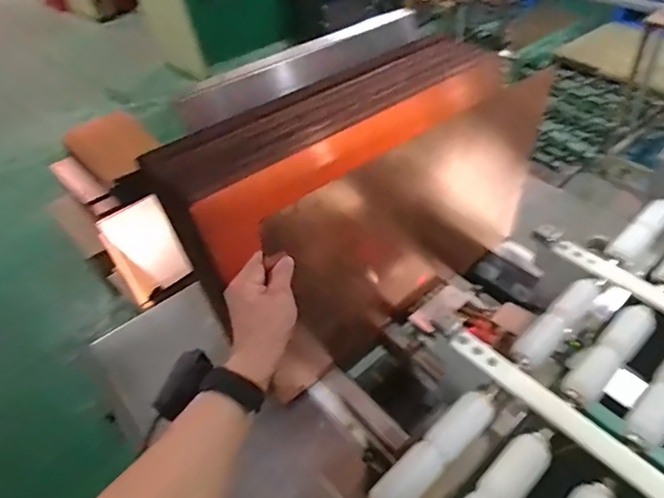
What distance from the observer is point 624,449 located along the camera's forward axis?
0.532 m

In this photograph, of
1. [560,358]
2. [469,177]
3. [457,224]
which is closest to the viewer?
[560,358]

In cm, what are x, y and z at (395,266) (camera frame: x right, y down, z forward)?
(12.1, 3.1, 89.2)

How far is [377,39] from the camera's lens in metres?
1.192

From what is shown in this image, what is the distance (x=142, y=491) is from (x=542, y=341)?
516mm

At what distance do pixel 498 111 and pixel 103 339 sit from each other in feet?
2.921

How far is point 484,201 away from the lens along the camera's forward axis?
920mm

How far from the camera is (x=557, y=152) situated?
2.485 meters

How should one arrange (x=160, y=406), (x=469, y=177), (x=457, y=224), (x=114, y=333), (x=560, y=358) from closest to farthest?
(x=160, y=406) → (x=560, y=358) → (x=469, y=177) → (x=457, y=224) → (x=114, y=333)

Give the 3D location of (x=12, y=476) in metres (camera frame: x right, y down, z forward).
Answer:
(-1.101, 0.791, 1.882)

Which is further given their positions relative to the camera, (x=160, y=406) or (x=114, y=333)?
(x=114, y=333)

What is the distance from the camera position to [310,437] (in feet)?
2.712

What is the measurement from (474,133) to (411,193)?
5.50 inches

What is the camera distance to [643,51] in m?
2.164

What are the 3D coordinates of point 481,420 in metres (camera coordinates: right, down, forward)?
(0.188, 0.213, 0.591)

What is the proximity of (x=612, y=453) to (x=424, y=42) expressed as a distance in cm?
78.9

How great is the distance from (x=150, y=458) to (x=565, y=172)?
2562 mm

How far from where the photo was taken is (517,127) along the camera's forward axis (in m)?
0.802

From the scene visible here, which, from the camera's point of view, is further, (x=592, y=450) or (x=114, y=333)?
(x=114, y=333)

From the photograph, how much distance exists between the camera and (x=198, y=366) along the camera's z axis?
0.526 meters

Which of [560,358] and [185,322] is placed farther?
[185,322]

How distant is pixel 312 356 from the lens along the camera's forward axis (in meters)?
0.813

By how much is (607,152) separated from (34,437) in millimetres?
2793
